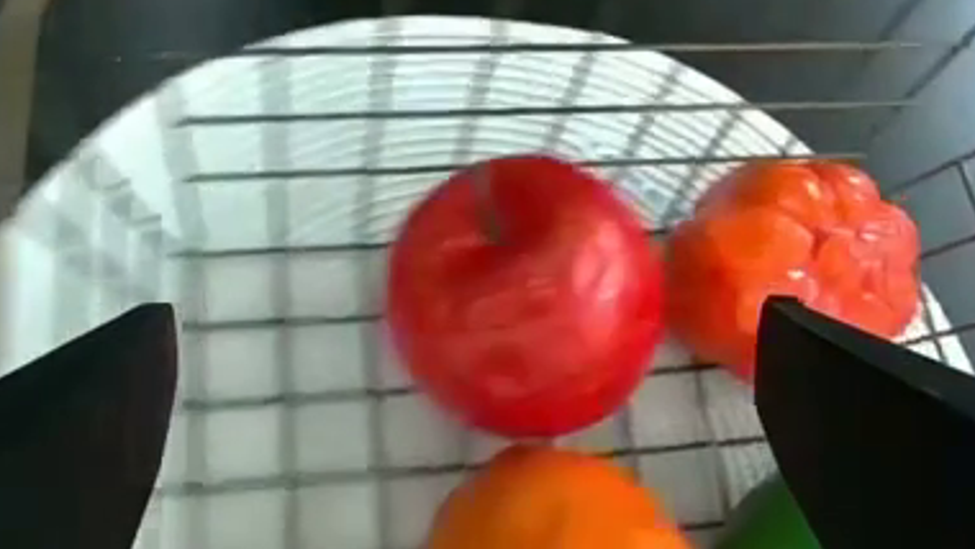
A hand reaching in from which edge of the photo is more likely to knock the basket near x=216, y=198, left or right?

left

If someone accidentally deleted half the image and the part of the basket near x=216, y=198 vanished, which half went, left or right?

left

